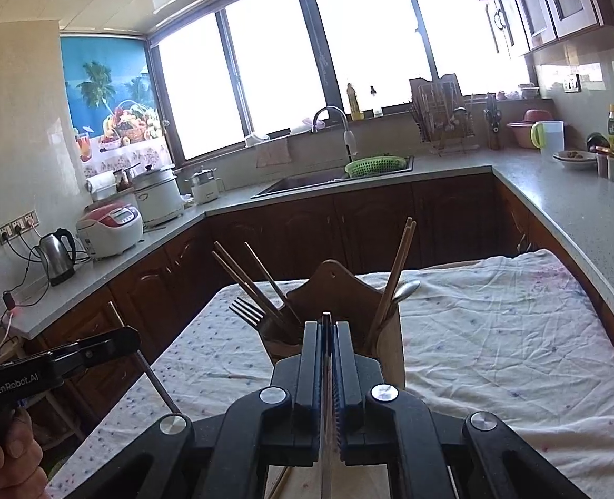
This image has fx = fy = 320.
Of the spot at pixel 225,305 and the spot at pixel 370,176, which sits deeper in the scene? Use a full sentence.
Checking the spot at pixel 225,305 against the spot at pixel 370,176, the farther from the camera turns out to be the spot at pixel 370,176.

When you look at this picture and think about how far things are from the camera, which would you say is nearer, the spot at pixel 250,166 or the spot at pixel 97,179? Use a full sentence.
When the spot at pixel 250,166 and the spot at pixel 97,179 are compared by distance to the camera, the closer is the spot at pixel 97,179.

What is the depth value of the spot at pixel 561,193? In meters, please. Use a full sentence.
From where the picture was taken, the spot at pixel 561,193 is about 0.67 meters away.

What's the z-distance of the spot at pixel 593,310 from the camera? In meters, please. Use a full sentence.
Measured from the camera, the spot at pixel 593,310 is 0.36 meters away.

